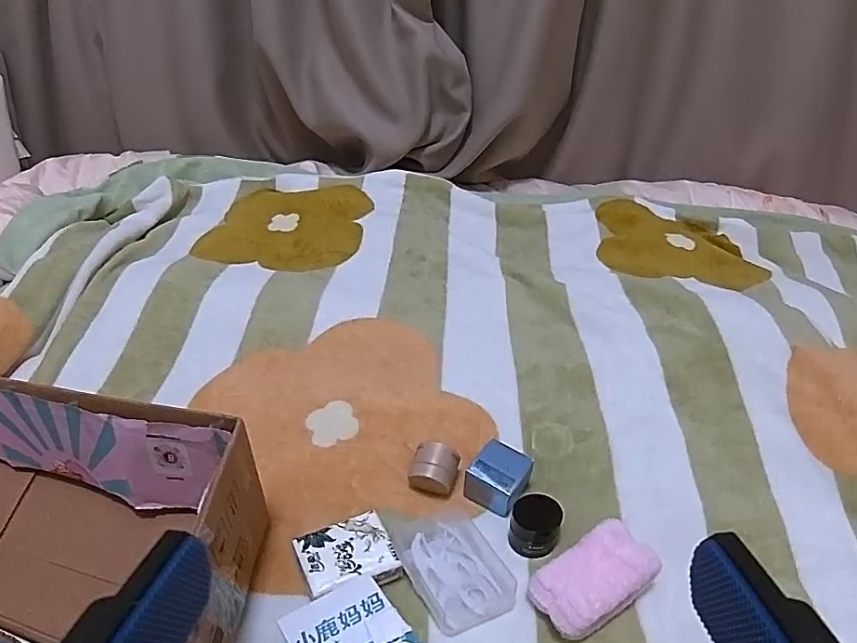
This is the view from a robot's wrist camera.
Operator: Is the small blue box located at (495, 478) less than 2cm in width?
Robot: No.
Operator: Does the small blue box located at (495, 478) need to move down or up in the image so that it reaches the pink fluffy towel located at (598, 575)?
Robot: down
